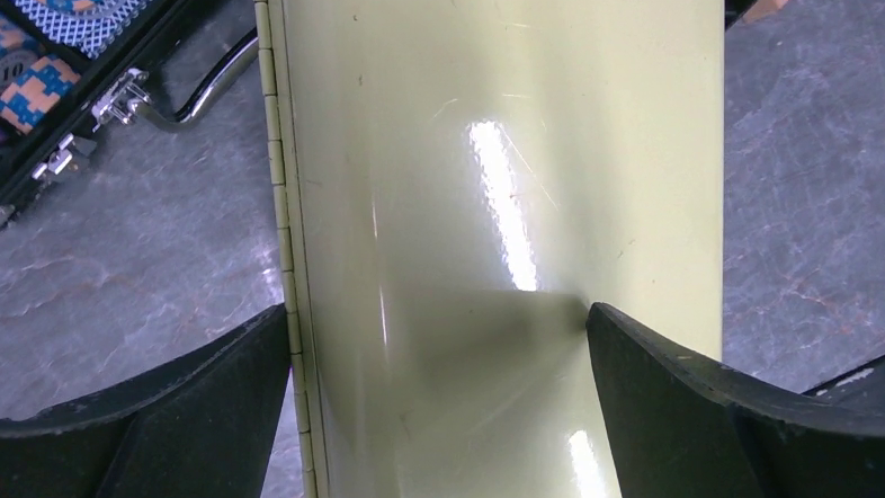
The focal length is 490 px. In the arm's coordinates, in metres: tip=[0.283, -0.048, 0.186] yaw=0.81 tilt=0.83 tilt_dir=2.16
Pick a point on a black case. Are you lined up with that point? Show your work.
Black case: at (184, 5)
Spot straight below the gripper: (442, 316)
Gap right in the image ≈ -0.108 m
Gap up in the image ≈ 0.146 m
Image right, in the arm's axes = (cos(yaw), sin(yaw)) = (cos(0.81), sin(0.81)) = (0.689, 0.724)
Image up, in the arm's axes = (-sin(yaw), cos(yaw)) = (-0.724, 0.689)
Move = gap right × image right + gap up × image up = -0.108 × (0.689, 0.724) + 0.146 × (-0.724, 0.689) = (-0.180, 0.022) m
New position = tip + move = (0.283, -0.048) + (-0.180, 0.022) = (0.103, -0.026) m
Distance to move = √((-0.180)² + 0.022²) = 0.181 m
Lined up (within 0.02 m)? 0.181 ≥ 0.02, so no
